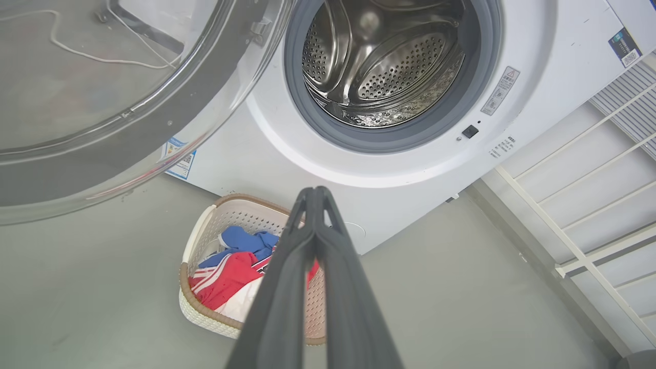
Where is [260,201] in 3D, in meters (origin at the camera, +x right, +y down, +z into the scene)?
(-0.136, 0.049, 0.527)

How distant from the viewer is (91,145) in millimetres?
232

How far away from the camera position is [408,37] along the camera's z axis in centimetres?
72.3

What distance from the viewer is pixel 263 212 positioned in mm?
546

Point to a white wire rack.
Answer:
(589, 205)

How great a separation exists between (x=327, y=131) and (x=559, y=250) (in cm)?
197.7

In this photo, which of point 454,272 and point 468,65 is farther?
point 454,272

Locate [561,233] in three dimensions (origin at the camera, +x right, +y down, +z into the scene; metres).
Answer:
(1.551, 0.367, 1.577)

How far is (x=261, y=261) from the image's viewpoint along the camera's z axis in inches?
18.61

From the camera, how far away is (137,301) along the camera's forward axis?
435 millimetres

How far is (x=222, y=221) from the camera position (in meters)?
0.53

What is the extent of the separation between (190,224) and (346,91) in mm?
607

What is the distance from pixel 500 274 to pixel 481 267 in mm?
152

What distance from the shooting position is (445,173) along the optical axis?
0.53 m

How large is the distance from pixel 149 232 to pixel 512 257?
5.589 feet

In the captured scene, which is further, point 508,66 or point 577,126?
point 577,126

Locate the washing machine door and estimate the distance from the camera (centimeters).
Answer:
(128, 122), 24.8 centimeters

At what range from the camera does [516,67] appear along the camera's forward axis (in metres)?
0.39

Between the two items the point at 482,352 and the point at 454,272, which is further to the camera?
the point at 454,272
